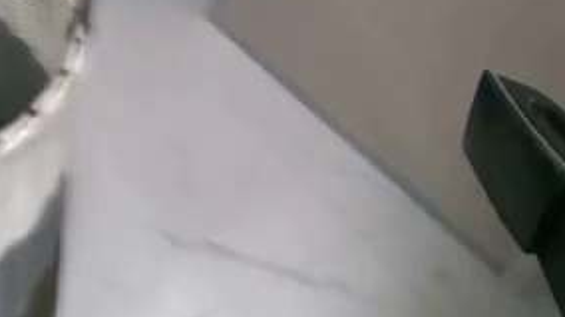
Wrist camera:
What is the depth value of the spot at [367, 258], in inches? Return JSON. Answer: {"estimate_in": 44.1}
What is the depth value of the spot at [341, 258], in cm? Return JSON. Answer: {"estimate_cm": 109.6}
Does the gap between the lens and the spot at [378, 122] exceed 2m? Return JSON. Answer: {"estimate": false}
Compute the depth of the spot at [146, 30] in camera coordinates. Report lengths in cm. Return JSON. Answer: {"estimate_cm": 132.0}
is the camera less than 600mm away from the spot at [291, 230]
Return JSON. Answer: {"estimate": false}
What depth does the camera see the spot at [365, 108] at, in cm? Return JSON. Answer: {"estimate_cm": 115.6}
